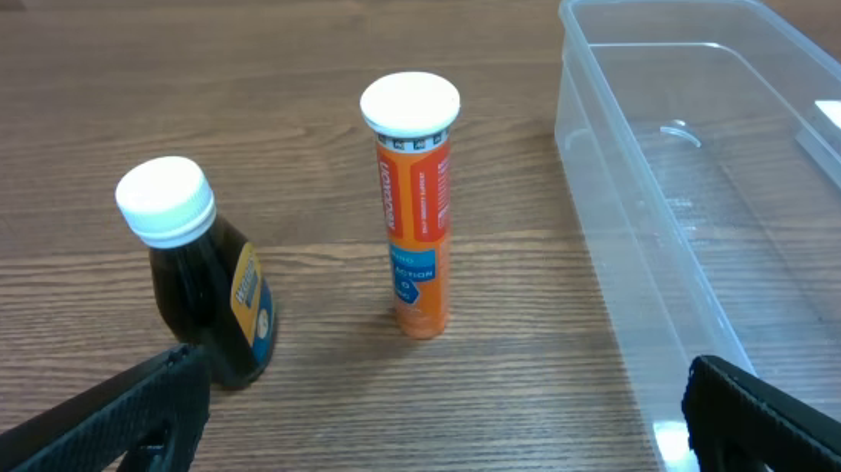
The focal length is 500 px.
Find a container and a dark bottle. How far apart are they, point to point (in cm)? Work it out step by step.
Container: pixel (752, 278), depth ≈ 28.2 cm
Dark bottle: pixel (215, 301), depth ≈ 19.6 cm
Offset across the image ≈ 26.6 cm
Depth offset = 28.2 − 19.6 = 8.6 cm
Distance = √(offset across the image² + depth offset²) = √(26.6² + 8.6²) = 28.0 cm
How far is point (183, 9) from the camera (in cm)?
54.6
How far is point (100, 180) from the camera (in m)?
0.344
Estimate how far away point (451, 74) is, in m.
0.445
